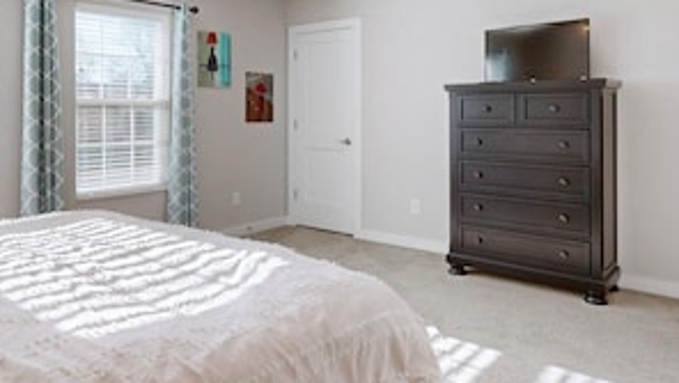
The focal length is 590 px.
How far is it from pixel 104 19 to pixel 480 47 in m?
3.03

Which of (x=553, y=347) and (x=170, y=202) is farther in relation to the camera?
(x=170, y=202)

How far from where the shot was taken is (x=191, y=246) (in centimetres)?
242

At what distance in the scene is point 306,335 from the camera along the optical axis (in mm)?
1664

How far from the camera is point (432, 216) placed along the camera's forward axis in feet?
17.5

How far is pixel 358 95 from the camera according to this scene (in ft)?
18.4

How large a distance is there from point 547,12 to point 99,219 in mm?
3557

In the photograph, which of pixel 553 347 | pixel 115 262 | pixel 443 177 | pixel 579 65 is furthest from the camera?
pixel 443 177

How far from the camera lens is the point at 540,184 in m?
4.31

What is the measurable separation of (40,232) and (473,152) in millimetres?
3091

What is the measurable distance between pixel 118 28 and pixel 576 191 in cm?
353

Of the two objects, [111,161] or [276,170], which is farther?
[276,170]

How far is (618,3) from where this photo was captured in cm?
433

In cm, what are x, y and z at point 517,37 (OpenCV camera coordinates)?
(126, -116, 448)

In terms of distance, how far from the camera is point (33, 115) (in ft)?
12.1

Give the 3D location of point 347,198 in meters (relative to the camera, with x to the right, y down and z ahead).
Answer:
(0.03, 0.03, 5.85)

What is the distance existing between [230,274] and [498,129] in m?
2.87

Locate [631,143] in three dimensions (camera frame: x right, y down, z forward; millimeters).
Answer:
(1945, -374, 4416)

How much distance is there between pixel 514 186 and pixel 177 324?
3.30m

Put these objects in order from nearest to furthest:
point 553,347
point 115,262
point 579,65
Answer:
point 115,262
point 553,347
point 579,65

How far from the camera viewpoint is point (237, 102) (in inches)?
217

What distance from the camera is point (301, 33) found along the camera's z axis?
5.90 meters

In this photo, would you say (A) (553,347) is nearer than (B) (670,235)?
Yes
